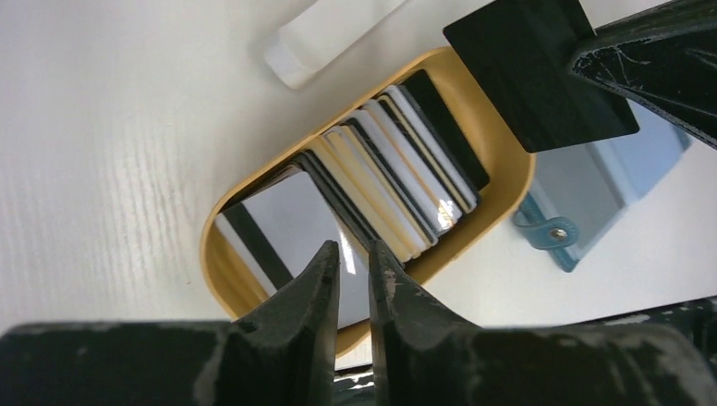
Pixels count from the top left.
If you stretched a string from the spot at (659, 205) straight to the spot at (561, 277), how long would it be (centimeters)? It comes to 11.0 centimeters.
When you look at this picture and think about how far things are from the camera, which would you say is nearer, the spot at (170, 1) or the spot at (649, 260)? The spot at (170, 1) is the nearer one.
camera to the spot at (329, 42) distance pls
I need it in centimeters. Maybe 21.3 centimeters.
Work out how far the spot at (178, 313) is from the camera's viewpoint. I need it in centimeters. That's 21.9 centimeters.
